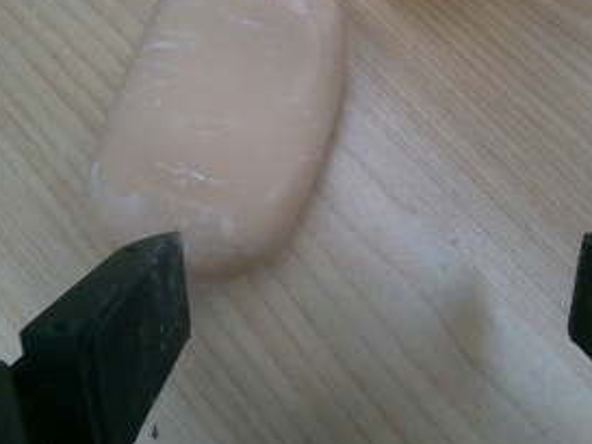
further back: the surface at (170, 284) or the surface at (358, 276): the surface at (358, 276)
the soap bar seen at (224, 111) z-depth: 12.6 centimeters
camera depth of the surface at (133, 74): 13.2 centimeters
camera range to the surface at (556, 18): 14.4 centimeters
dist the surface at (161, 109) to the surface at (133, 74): 1.5 centimeters
